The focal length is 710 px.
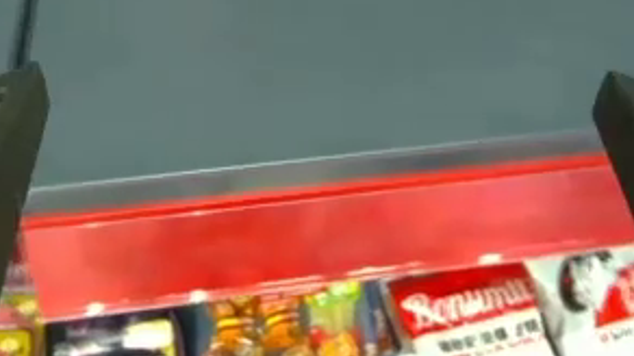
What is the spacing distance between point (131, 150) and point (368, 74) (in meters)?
0.10

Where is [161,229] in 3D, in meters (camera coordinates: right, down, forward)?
(-0.055, 0.018, 0.248)

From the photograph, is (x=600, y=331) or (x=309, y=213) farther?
(x=600, y=331)

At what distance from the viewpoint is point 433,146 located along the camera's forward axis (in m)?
0.26

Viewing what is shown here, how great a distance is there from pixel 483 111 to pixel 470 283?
396mm

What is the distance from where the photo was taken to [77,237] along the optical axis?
244mm

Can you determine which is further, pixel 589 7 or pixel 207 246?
pixel 589 7

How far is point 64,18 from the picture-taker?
0.30m

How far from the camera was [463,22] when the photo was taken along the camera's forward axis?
310 millimetres

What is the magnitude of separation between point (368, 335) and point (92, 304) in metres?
0.41

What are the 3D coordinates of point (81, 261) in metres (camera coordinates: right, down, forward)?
(-0.083, 0.029, 0.248)

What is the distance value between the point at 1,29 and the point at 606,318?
552 millimetres

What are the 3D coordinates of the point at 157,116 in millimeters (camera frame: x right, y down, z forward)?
(-61, -24, 268)

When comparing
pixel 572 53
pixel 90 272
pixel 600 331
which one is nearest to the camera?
pixel 90 272

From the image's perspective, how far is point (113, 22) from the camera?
303mm

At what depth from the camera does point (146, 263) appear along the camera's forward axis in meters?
0.25

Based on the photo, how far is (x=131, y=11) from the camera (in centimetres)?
30.9

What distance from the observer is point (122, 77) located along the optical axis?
0.923 ft

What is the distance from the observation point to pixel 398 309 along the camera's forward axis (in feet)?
2.10

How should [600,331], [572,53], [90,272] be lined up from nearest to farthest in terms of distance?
[90,272] < [572,53] < [600,331]

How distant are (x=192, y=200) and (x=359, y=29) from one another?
0.11 metres

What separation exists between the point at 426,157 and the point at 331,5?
94 mm
